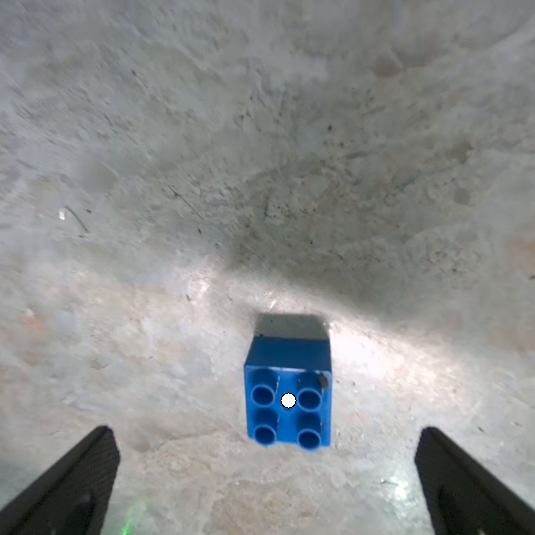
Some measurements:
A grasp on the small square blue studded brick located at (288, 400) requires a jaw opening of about 0.030 meters.
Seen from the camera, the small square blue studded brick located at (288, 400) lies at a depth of 0.115 meters.
